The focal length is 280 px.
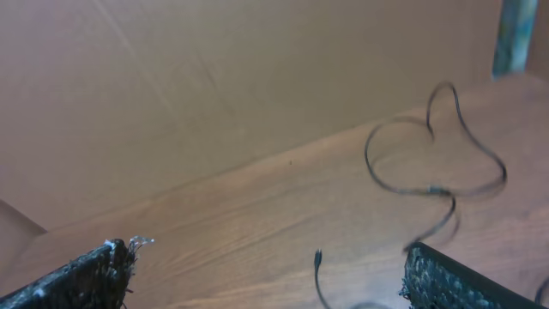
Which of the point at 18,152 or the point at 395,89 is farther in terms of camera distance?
the point at 18,152

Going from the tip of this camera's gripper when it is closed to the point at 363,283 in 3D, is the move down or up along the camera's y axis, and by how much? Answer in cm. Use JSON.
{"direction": "down", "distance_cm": 18.8}

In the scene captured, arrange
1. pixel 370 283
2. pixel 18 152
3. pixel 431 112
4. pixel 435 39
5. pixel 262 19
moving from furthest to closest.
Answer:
pixel 18 152 > pixel 431 112 > pixel 435 39 > pixel 262 19 > pixel 370 283

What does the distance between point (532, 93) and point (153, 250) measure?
99.0cm

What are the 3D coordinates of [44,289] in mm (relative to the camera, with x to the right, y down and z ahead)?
(-50, 30, 61)

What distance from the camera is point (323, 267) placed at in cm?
52.0

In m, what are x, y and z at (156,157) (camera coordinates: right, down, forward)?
(-0.340, 0.013, 0.818)

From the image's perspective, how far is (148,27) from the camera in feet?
1.984

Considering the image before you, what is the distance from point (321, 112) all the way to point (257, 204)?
11.66 inches

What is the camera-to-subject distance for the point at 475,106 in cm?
66.8

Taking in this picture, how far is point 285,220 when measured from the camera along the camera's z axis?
2.078 ft

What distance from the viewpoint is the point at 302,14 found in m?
0.603

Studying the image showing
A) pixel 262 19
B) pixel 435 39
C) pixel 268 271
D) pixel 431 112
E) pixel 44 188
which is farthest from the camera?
pixel 44 188

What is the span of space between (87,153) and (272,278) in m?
0.638

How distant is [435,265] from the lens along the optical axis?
3.06 inches

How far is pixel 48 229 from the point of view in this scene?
3.237ft

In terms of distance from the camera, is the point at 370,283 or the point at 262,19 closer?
the point at 370,283

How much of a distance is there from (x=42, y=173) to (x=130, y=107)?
1.286ft

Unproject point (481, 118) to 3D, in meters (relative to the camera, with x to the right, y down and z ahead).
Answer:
(0.482, -0.079, 0.633)

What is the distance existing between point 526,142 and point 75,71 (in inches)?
39.20

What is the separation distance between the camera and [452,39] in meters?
0.650

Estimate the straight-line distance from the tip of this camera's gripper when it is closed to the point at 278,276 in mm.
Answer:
490

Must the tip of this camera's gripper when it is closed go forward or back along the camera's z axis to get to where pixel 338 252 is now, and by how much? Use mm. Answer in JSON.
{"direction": "forward", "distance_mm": 435}

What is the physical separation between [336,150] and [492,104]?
378mm

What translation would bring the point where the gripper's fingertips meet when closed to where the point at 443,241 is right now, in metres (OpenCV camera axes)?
(0.294, 0.117, 0.379)

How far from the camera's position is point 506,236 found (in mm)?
445

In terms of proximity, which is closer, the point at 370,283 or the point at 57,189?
the point at 370,283
